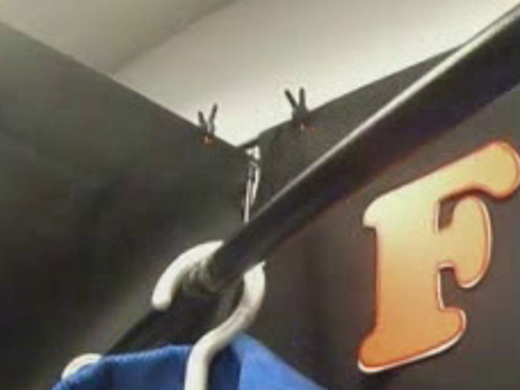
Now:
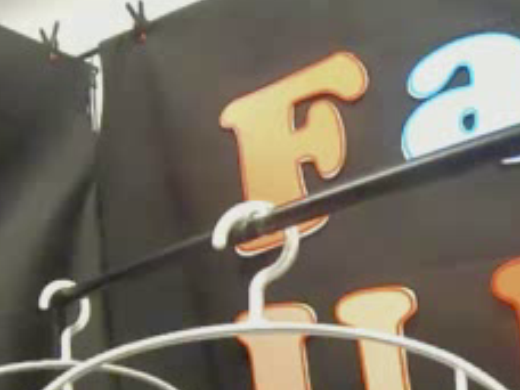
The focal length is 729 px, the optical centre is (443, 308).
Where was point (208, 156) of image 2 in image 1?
[348, 258]
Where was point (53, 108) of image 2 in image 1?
[200, 195]
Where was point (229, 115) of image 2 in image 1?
[373, 212]
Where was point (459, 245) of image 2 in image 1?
out of view
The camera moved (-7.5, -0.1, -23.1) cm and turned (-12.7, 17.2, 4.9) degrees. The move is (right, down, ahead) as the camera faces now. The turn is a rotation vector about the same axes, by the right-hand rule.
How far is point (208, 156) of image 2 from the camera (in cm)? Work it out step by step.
Match in image 1: (348, 258)
Lens distortion: too large to triangulate
Depth by eye ≈ 124.4 cm
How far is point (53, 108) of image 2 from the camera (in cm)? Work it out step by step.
Match in image 1: (200, 195)
Lens distortion: too large to triangulate
Depth by eye ≈ 128.1 cm
